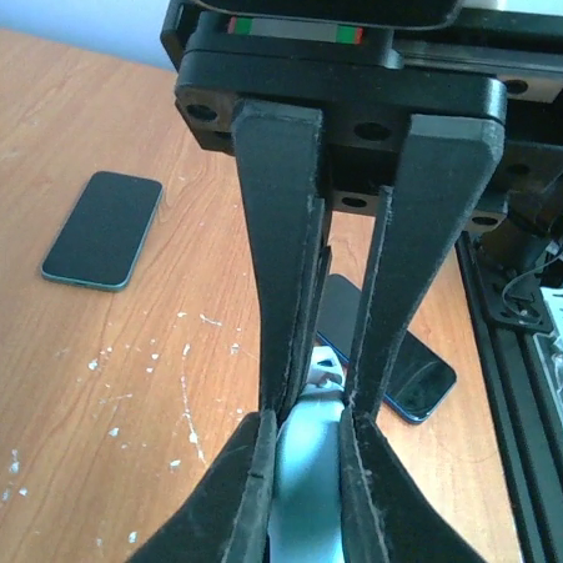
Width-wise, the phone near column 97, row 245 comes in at 73 mm.
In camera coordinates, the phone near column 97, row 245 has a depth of 430 mm.
